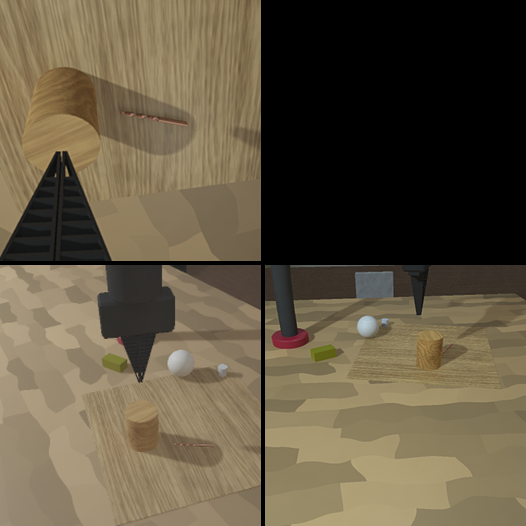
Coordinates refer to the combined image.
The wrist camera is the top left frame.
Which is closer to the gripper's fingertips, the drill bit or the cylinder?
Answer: The cylinder.
